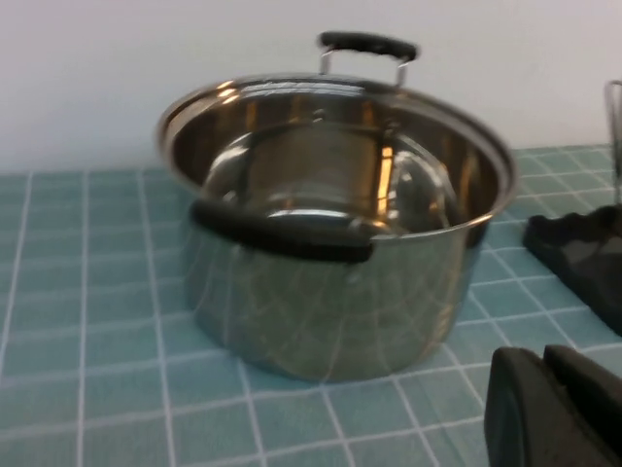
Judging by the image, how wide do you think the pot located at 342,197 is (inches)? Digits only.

9.4

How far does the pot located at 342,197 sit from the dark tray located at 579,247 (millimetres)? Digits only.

223

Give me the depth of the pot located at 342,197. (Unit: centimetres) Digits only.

54.1

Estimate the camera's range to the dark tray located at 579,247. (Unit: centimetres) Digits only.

54.4

